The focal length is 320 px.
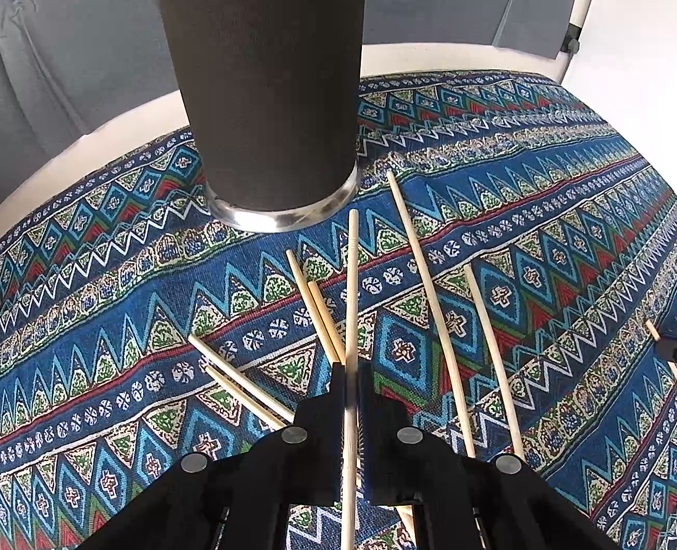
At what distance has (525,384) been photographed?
0.15 meters

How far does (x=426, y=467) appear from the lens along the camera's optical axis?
62mm

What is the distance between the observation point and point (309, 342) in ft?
0.54

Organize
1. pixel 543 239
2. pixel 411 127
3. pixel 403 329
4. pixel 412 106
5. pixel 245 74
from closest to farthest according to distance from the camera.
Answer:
pixel 245 74
pixel 403 329
pixel 543 239
pixel 411 127
pixel 412 106

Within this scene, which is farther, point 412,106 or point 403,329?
point 412,106

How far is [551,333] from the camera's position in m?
0.17

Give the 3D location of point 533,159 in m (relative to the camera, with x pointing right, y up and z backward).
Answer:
(0.189, 0.117, -0.258)

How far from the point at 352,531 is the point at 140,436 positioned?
0.12 m

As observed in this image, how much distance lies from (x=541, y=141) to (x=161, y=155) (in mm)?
391

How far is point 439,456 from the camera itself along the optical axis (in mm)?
65

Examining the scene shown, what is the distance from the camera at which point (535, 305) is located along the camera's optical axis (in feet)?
0.57

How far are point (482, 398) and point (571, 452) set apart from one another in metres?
0.07

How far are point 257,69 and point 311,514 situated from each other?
202 millimetres

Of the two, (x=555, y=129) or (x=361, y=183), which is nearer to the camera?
(x=361, y=183)

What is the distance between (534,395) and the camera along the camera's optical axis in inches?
5.73

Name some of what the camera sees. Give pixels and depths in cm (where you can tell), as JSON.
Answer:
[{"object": "patterned tablecloth", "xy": [89, 319], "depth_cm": 16.4}, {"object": "dark cup", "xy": [266, 85], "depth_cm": 12.5}, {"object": "pale wooden chopstick", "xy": [351, 288]}]

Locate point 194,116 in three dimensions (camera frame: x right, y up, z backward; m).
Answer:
(-0.080, 0.089, -0.150)

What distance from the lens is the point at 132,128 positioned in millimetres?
312
